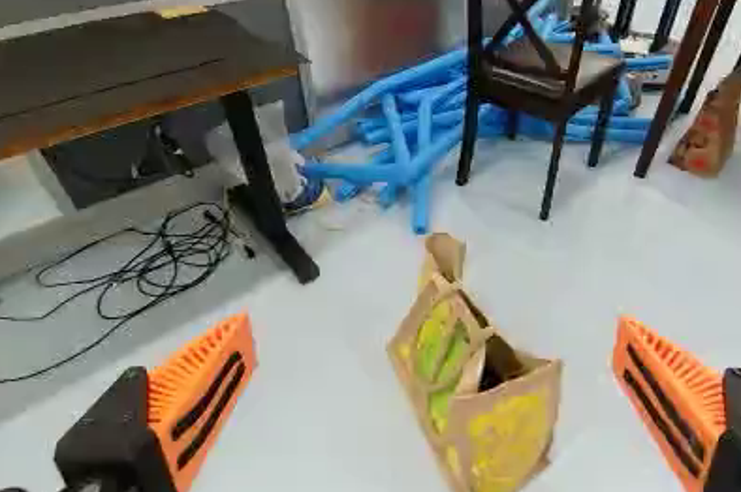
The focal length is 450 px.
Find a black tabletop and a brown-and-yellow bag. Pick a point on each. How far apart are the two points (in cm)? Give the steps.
Black tabletop: at (23, 100), depth ≈ 80.2 cm
Brown-and-yellow bag: at (504, 432), depth ≈ 81.2 cm
Difference in the image plane ≈ 105.3 cm
Depth difference = 81.2 - 80.2 = 1.0 cm
Total distance = √(difference in the image plane² + depth difference²) = √(105.3² + 1.0²) = 105.3 cm
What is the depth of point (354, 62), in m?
1.805
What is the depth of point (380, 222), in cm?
157.9
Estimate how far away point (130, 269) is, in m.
1.393
